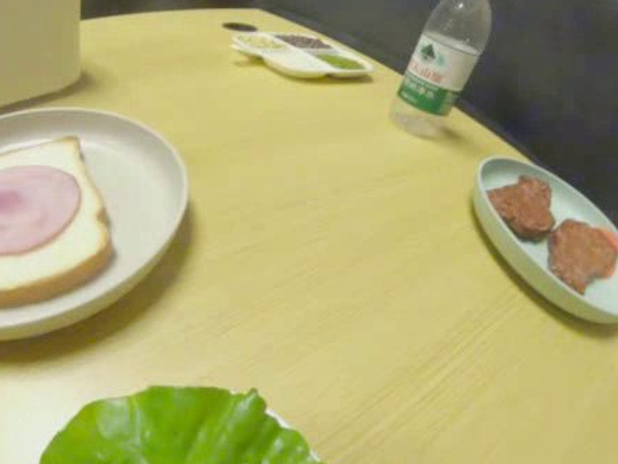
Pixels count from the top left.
> Where along the depth axis is the spot at (422, 414), counting from the camera? [inches] Digits only.
9.0
> Measure the straight-line distance from the spot at (281, 373) to the round light-wood worktop at (335, 282). [inches] Digits only.
3.3
> What is the Euclidean distance between the oval pale dish at (611, 297) and the spot at (457, 411)? [inches] Digits only.
9.1
> I need to know which is nearer the camera, the spot at (281, 373) or the oval pale dish at (611, 297).
spot at (281, 373)
> Tell me how far into the scene the round light-wood worktop at (335, 282) sits, measured from the camera. [inches] Digits only.
11.4
> What is the depth value of the spot at (457, 411)? [inches] Digits only.
9.3
> Range to the spot at (278, 11)? [inches] Digits only.
33.8
> I need to know: is the spot at (150, 354) nearer the camera than the spot at (70, 171) is? Reply YES or NO.
YES
